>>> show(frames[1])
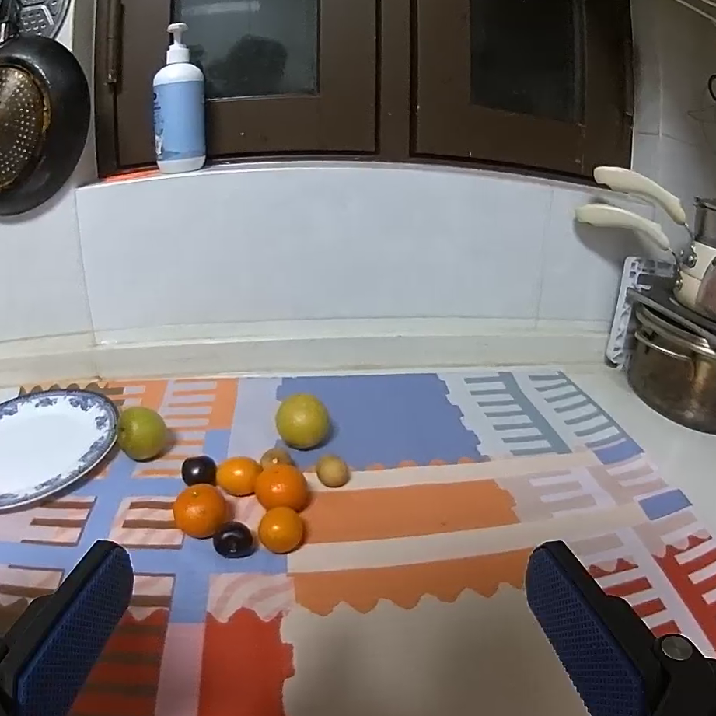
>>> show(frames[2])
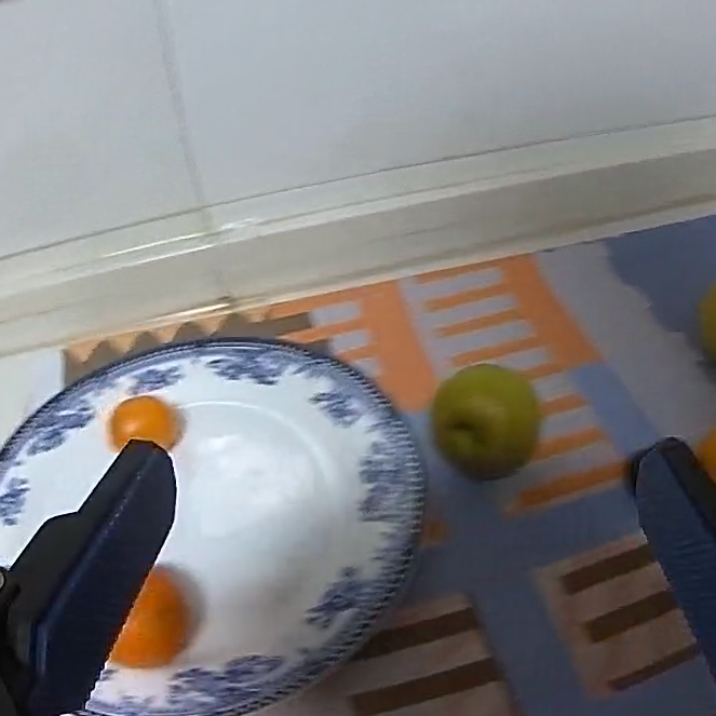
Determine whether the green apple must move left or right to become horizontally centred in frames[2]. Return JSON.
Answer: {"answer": "left"}
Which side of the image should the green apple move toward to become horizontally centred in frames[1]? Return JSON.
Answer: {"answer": "right"}
